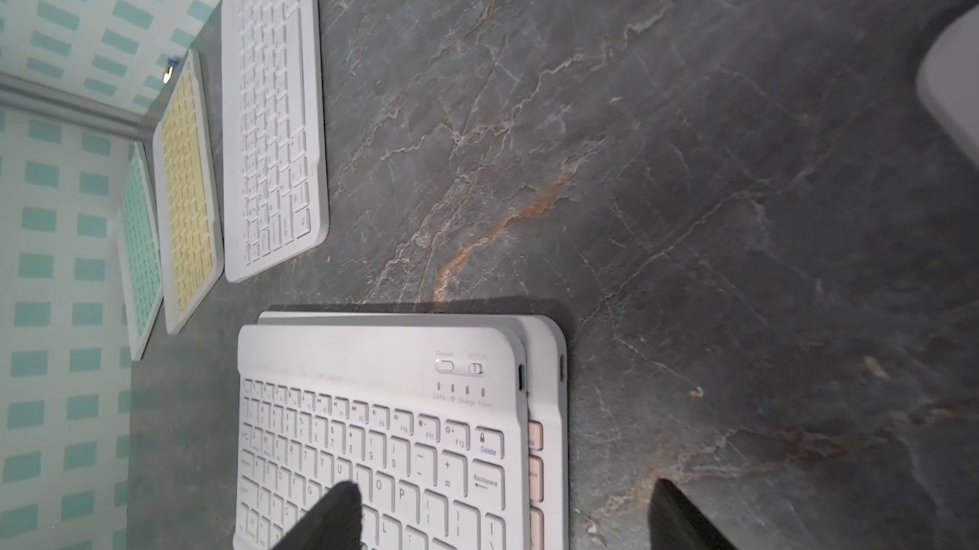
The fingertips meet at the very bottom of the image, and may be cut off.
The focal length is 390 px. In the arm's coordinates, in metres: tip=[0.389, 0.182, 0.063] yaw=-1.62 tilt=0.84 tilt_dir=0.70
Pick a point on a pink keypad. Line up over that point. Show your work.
Pink keypad: pixel (551, 465)
Spot straight below the gripper: (599, 459)
Offset right in the picture ≈ -0.018 m
Offset up in the picture ≈ -0.004 m
Picture right, in the arm's axes = (cos(yaw), sin(yaw)) = (cos(-1.62), sin(-1.62)) = (-0.049, -0.999)
Picture up, in the arm's axes = (-sin(yaw), cos(yaw)) = (0.999, -0.049)
Move = offset right × picture right + offset up × picture up = -0.018 × (-0.049, -0.999) + (-0.004) × (0.999, -0.049) = (-0.003, 0.018) m
Target = tip + move = (0.389, 0.182) + (-0.003, 0.018) = (0.386, 0.200) m
Length of the move = √((-0.003)² + 0.018²) = 0.018 m
Already lined up (within 0.02 m)? 0.018 < 0.02, so yes
